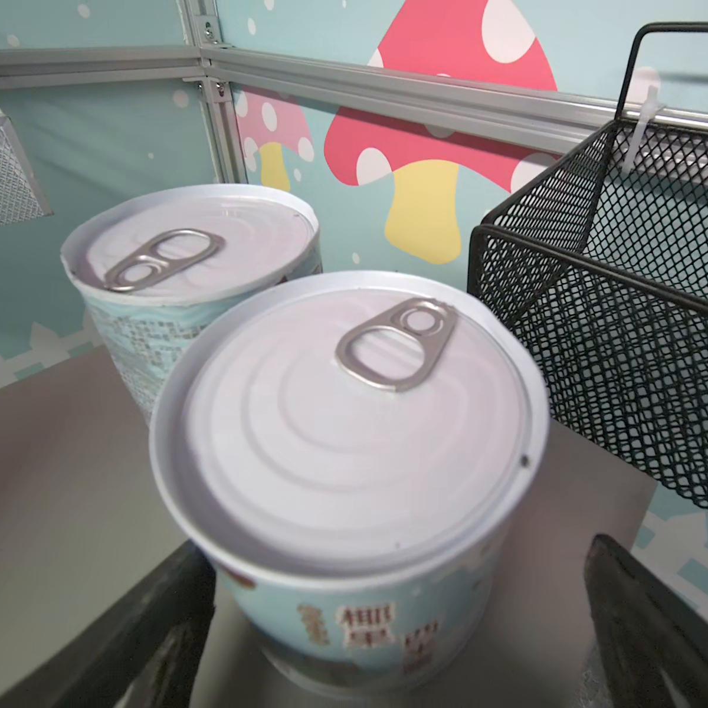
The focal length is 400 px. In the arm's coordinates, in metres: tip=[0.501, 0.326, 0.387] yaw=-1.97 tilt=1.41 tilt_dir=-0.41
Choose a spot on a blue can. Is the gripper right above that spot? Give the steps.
Blue can: pixel (351, 465)
Where the gripper would land: (395, 564)
Error right in the picture ≈ -0.009 m
Error up in the picture ≈ -0.004 m
Picture right, in the arm's axes = (cos(yaw), sin(yaw)) = (cos(-1.97), sin(-1.97)) = (-0.389, -0.921)
Picture up, in the arm's axes = (-sin(yaw), cos(yaw)) = (0.921, -0.389)
Move = error right × picture right + error up × picture up = -0.009 × (-0.389, -0.921) + (-0.004) × (0.921, -0.389) = (0.000, 0.010) m
Target = tip + move = (0.501, 0.326) + (0.000, 0.010) = (0.501, 0.336) m
Distance to move = √(0.000² + 0.010²) = 0.010 m
Lined up (within 0.02 m)? 0.010 < 0.02, so yes
